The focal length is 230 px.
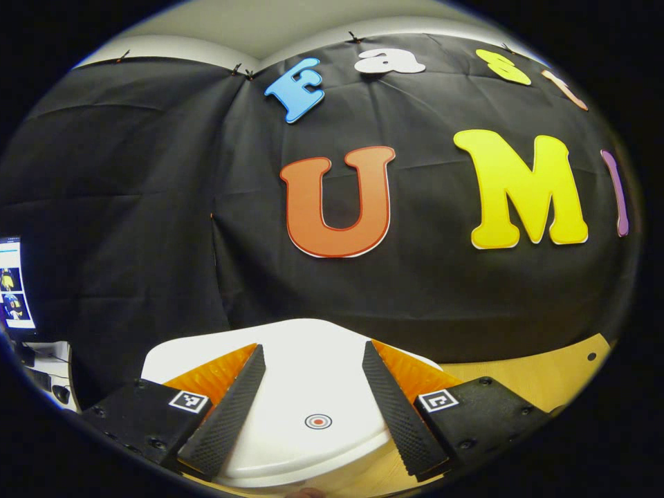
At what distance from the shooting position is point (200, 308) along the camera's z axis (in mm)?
587

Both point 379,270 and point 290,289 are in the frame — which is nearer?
point 379,270

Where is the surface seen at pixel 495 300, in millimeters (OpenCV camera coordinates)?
(350, 119, 364)

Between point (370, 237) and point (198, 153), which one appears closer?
point (370, 237)

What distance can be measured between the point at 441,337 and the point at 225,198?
29.95 inches

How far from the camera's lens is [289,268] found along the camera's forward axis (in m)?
0.560

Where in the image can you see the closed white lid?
(300,377)

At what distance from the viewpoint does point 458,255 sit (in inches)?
15.79

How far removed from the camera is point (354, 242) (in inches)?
19.25

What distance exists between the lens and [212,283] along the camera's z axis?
62.8cm

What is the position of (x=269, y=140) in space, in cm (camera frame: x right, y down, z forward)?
(-19.6, -40.1, 61.4)

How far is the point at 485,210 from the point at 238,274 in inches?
27.09

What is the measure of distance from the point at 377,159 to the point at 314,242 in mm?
272

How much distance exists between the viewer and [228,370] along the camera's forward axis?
0.097 meters

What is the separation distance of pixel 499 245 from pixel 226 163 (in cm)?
82.8

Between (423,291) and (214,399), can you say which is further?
(423,291)

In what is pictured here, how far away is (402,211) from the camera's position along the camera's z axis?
17.69 inches

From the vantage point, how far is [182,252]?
57.0cm
